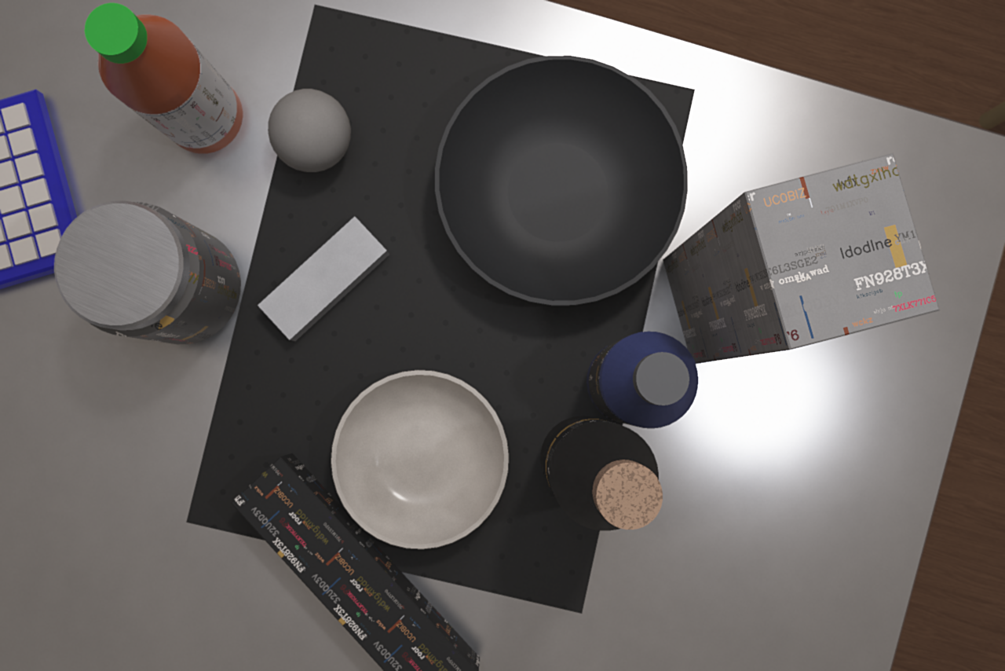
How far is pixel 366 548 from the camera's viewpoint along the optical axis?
59.0cm

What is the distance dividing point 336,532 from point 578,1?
1.156 m

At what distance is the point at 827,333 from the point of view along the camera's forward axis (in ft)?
1.363

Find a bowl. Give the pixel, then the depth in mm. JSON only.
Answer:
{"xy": [561, 180], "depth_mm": 634}

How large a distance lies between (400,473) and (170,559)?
0.174 m

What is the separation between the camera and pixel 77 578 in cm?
61.9

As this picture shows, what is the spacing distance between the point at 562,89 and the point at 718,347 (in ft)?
0.714

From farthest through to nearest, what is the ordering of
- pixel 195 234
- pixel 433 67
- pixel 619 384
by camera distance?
pixel 433 67, pixel 195 234, pixel 619 384

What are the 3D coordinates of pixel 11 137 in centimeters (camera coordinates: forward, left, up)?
(62.2, 35.0, 14.1)

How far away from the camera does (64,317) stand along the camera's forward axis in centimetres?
63.1

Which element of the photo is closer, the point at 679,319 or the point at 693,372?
the point at 693,372

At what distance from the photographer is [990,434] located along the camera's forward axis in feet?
4.690

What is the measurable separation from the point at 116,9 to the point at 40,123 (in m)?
0.181

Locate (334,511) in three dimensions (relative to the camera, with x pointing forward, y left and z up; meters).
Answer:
(0.597, 0.115, -0.120)

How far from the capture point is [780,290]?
417 millimetres

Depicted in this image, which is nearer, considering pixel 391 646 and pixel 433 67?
pixel 391 646

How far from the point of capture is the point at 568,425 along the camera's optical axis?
0.556 meters

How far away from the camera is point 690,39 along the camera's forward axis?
1.472 m

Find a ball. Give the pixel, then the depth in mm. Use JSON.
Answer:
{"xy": [308, 130], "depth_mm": 584}
